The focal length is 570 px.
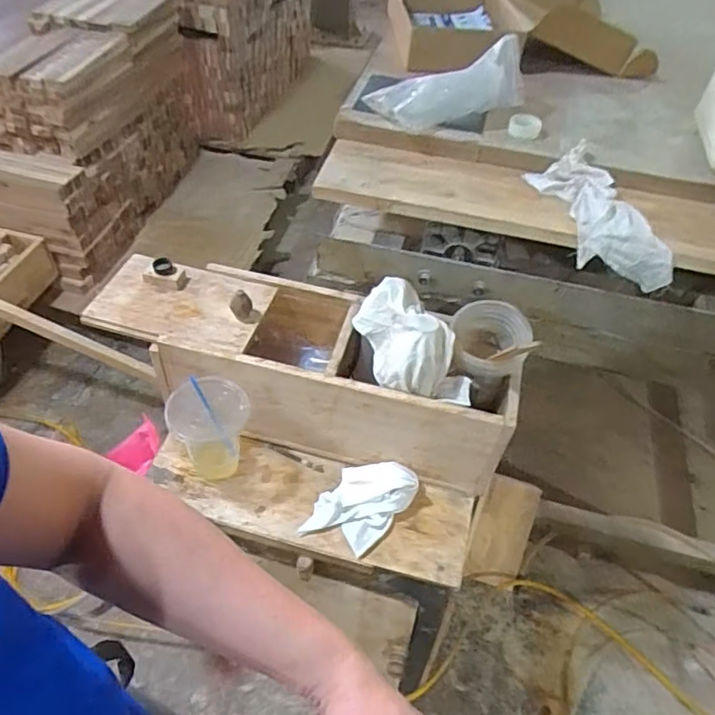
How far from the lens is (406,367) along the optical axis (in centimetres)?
77.4

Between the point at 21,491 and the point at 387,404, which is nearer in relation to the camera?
the point at 21,491

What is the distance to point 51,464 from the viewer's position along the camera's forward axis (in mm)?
336

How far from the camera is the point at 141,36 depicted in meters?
1.61

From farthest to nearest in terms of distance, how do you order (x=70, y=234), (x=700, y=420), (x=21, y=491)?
1. (x=700, y=420)
2. (x=70, y=234)
3. (x=21, y=491)

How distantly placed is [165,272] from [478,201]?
47.6 centimetres

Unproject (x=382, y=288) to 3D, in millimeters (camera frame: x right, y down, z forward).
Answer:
(35, -95, 804)

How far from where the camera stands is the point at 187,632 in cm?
35.4

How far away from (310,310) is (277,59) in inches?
82.83

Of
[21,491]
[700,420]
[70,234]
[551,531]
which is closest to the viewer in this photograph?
[21,491]

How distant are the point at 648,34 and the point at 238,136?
1387mm

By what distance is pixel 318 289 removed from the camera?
0.91 metres

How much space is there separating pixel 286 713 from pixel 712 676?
0.93 m

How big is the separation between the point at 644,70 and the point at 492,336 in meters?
0.60

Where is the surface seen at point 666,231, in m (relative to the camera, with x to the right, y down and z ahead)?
(0.432, -0.175, 0.823)

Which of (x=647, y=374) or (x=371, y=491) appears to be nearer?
(x=371, y=491)

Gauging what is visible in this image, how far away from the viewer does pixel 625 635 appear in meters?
1.30

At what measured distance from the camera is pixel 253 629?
1.117ft

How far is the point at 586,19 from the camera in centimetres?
99.8

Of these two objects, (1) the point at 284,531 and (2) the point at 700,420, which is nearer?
(1) the point at 284,531

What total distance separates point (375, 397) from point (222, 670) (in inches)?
31.58

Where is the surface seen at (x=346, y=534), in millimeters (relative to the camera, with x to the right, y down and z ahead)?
(-17, 262, 831)

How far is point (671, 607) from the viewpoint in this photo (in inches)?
52.58
